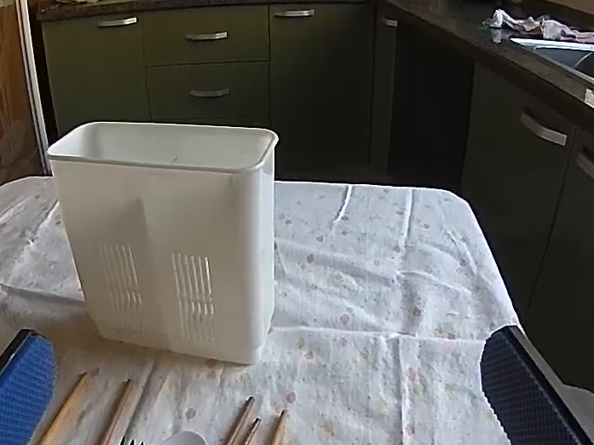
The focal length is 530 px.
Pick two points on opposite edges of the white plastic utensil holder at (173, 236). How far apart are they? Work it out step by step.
Actual size ≈ 16.7 cm
Edges: (159, 350), (162, 123)
Apparent size = √((162 - 159)² + (350 - 123)²) = 227 px
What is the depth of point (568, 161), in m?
0.71
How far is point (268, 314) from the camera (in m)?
0.38
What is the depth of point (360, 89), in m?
2.01
